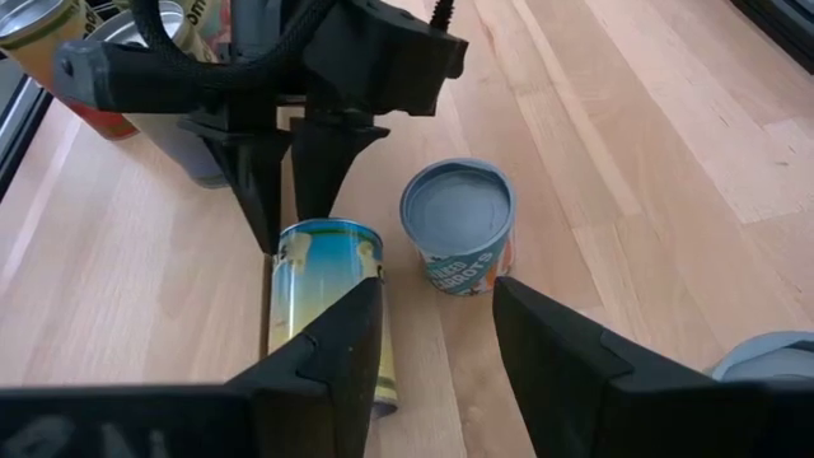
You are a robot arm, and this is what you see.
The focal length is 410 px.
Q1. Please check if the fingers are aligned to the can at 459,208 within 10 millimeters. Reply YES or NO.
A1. NO.

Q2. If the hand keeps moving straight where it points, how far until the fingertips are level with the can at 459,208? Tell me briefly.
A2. Roughly 129 millimeters.

